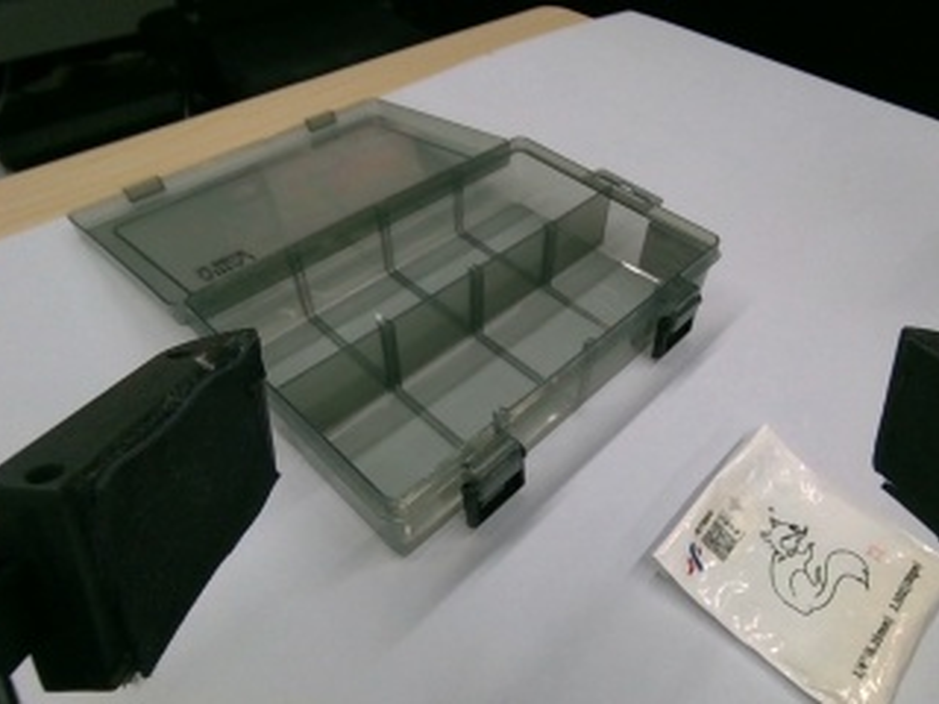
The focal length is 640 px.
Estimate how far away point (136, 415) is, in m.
0.067
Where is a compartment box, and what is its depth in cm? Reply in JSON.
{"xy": [432, 206], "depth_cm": 32.7}
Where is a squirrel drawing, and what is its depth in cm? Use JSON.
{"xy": [808, 579], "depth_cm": 22.3}
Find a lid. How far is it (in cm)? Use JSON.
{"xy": [189, 227], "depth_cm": 32.7}
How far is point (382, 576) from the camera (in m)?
0.217
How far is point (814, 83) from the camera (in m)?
0.529
